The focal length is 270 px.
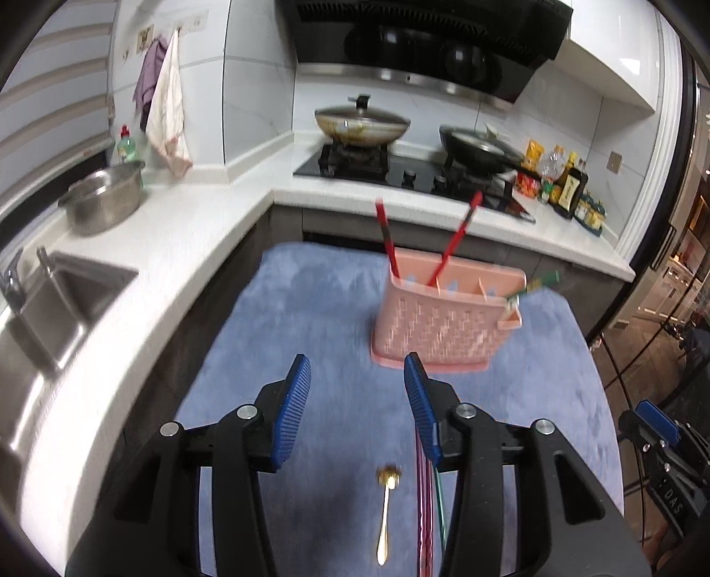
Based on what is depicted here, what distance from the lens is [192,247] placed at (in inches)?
16.50

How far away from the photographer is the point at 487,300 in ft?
0.890

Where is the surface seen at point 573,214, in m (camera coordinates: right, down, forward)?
(0.904, -0.305, 0.833)

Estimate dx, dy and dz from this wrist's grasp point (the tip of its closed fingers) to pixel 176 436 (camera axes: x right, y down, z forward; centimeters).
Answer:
(-5.4, 1.0, -7.0)

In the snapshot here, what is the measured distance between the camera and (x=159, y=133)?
1.579 ft

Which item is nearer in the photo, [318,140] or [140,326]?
[140,326]

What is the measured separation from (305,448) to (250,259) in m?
0.457

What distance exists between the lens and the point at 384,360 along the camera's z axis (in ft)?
1.195

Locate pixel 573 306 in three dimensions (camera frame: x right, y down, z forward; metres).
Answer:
(0.821, 0.069, 0.789)

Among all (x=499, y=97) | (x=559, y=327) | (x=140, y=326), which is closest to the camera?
(x=140, y=326)

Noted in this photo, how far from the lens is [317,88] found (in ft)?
3.013

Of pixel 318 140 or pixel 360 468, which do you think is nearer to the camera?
pixel 360 468

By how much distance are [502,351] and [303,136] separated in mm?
1116

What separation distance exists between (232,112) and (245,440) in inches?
30.23

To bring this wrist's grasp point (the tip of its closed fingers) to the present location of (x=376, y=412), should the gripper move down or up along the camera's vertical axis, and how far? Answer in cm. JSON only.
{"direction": "down", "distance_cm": 11.9}

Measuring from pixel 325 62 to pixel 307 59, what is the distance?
2.91 inches

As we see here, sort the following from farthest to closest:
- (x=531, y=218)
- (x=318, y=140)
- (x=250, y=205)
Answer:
(x=318, y=140), (x=531, y=218), (x=250, y=205)

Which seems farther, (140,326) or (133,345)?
(140,326)

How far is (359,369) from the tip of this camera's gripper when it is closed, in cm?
23.8

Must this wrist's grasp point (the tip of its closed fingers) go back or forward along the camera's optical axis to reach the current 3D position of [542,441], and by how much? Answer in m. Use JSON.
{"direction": "back", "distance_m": 0.074}

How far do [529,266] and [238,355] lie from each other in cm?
80.2

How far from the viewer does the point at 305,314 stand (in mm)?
417

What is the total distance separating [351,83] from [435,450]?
3.985ft

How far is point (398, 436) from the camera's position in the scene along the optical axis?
0.951ft

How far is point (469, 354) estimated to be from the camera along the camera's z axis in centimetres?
34.1

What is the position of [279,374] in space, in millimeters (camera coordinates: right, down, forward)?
(-100, 114, 336)

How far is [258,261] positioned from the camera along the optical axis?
0.656 m
